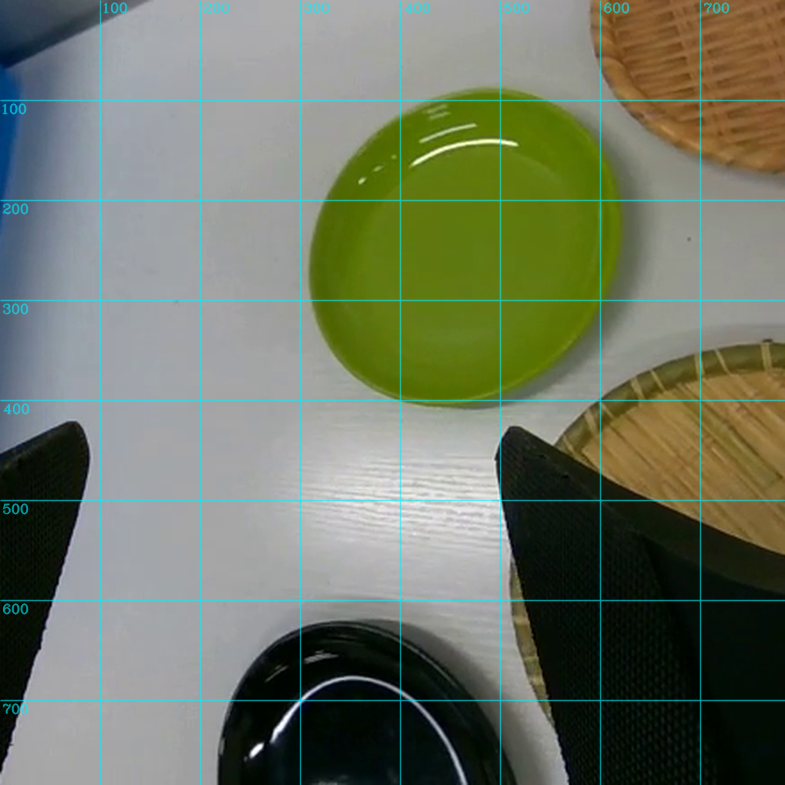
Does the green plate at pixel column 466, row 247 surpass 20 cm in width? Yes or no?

No

